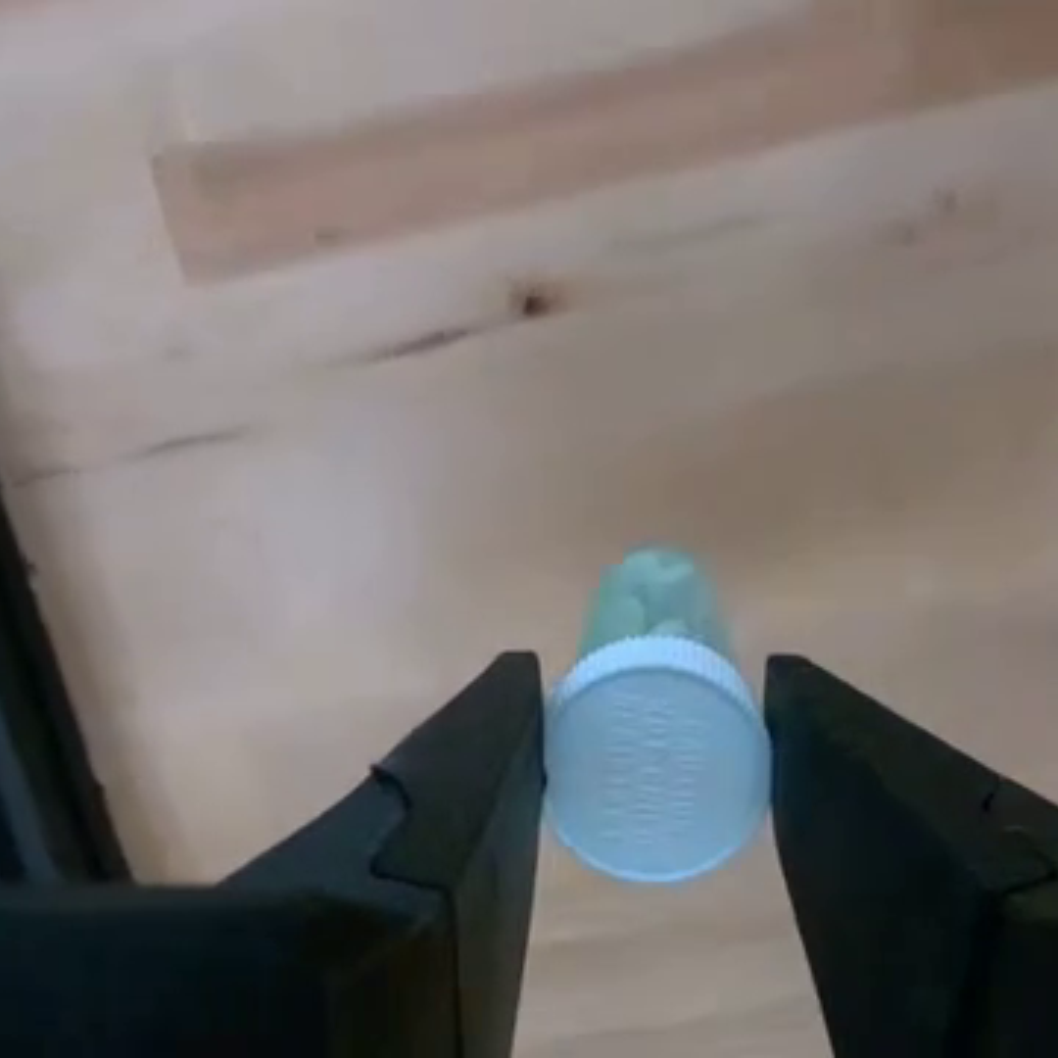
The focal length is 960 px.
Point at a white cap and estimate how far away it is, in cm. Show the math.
Location: (656, 747)
Edges: (658, 636), (658, 880)
Span in the image = 880 - 636 = 244 px
True span ≈ 2.6 cm
Distance = focal length × true span / span in the image = 960 × 2.6 / 244 = 10.2 cm
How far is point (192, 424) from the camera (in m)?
0.19
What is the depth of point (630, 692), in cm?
9.9
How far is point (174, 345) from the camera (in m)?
0.18
